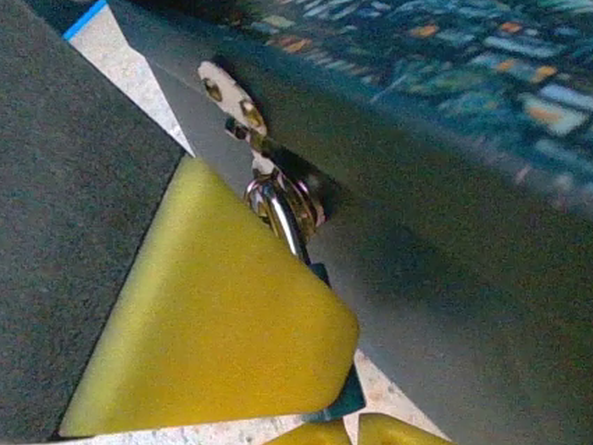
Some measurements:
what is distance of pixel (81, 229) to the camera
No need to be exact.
Somewhere near 7 cm.

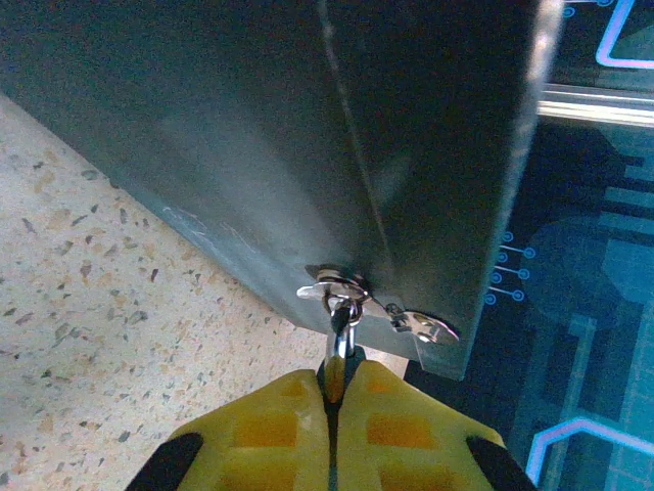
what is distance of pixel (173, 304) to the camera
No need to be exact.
Somewhere near 12 cm.

